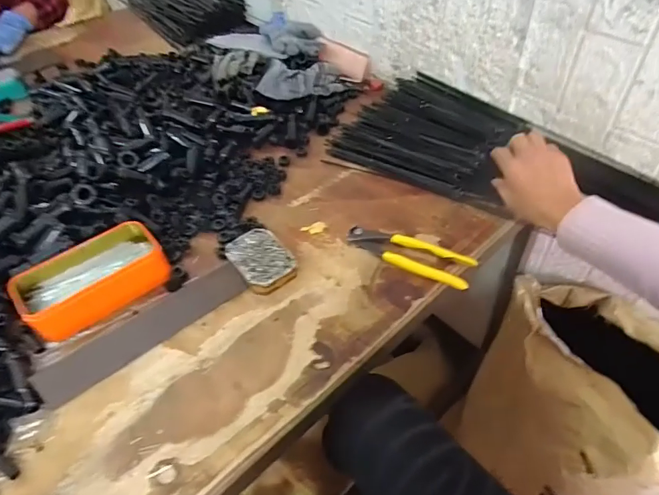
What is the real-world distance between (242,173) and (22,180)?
26.2cm

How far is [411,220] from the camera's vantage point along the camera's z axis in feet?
1.909

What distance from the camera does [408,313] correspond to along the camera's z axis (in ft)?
1.587

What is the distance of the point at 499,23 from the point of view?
0.578 m

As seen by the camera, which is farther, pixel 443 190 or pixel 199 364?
pixel 443 190

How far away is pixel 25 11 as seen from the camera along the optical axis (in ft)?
3.549

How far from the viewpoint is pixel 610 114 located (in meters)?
0.522

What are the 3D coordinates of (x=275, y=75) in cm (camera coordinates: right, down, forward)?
(-8.6, -28.5, 73.1)

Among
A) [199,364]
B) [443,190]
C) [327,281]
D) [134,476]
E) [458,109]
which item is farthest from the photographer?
[458,109]

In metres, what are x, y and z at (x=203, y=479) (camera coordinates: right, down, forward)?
(-0.108, 0.202, 0.388)

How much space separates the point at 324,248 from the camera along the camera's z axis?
0.563 meters

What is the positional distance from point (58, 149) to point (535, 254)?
2.653ft

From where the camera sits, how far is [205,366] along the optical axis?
0.465 m

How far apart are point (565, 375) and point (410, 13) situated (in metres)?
0.604

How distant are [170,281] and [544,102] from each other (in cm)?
55.4

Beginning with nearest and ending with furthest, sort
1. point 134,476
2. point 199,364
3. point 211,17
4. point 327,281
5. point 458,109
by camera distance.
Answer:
1. point 134,476
2. point 199,364
3. point 327,281
4. point 458,109
5. point 211,17

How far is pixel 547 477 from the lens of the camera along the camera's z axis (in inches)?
23.85

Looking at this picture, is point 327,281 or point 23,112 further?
point 23,112

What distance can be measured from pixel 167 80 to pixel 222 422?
67.5 cm

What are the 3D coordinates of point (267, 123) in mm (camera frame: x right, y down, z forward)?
(-95, -198, 709)

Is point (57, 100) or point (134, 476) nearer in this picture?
point (134, 476)

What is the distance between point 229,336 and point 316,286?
0.111m

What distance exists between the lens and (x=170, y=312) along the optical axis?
50.6cm
